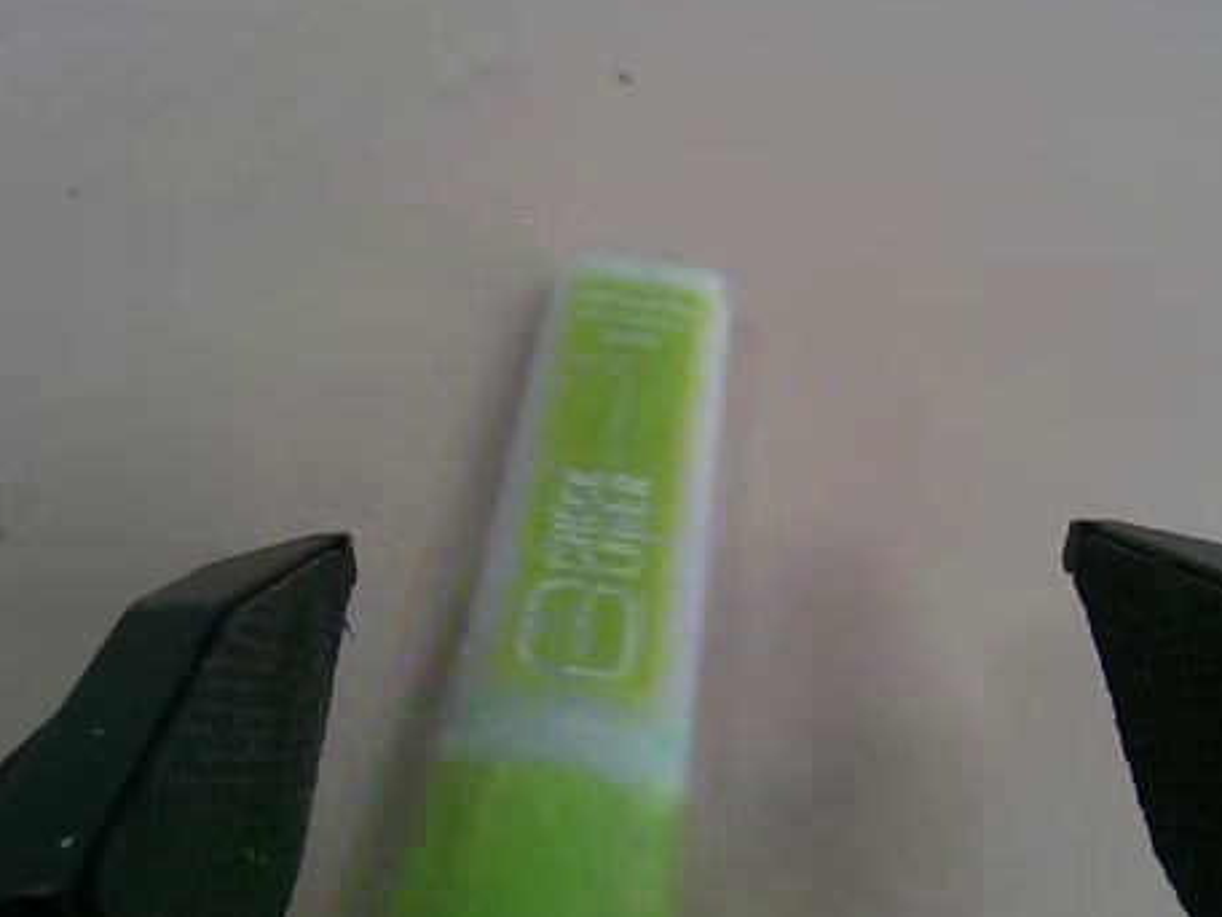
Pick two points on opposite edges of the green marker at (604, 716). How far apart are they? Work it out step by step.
Real span ≈ 2.7 cm
Endpoints: (443, 699), (693, 726)
Span in the image = sqrt((693 - 443)^2 + (726 - 699)^2) = 251 px
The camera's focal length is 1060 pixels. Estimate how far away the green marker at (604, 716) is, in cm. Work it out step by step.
Distance = focal length * real span / span in the image = 1060 * 2.7 / 251 = 11.4 cm
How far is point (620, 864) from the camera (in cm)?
10.2
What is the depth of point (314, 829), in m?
0.112
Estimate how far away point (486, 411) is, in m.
0.156
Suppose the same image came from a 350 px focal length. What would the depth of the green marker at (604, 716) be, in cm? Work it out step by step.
Distance = focal length * real span / span in the image = 350 * 2.7 / 251 = 3.8 cm
